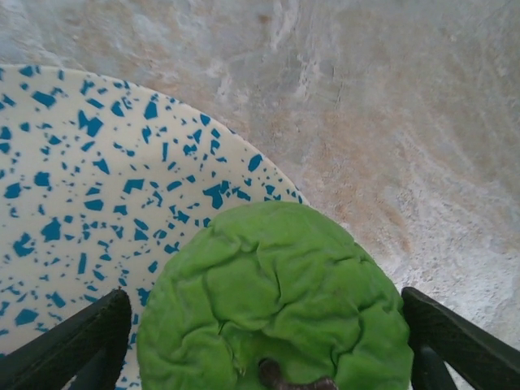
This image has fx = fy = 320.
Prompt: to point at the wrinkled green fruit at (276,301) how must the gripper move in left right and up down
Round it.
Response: Right 0 cm; up 2 cm.

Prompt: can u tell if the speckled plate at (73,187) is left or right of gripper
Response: Left.

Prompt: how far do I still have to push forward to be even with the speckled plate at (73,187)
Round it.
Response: 4 cm.

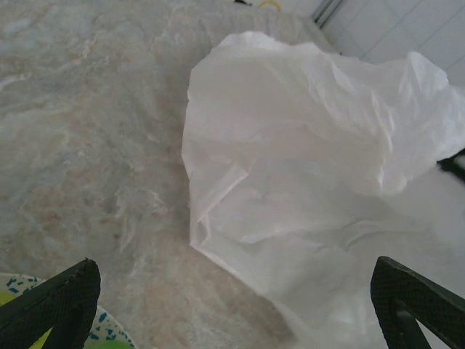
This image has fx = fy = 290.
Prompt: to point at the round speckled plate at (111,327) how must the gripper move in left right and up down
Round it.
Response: Left 9 cm; down 12 cm.

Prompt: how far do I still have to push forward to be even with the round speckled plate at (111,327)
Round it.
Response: 6 cm.

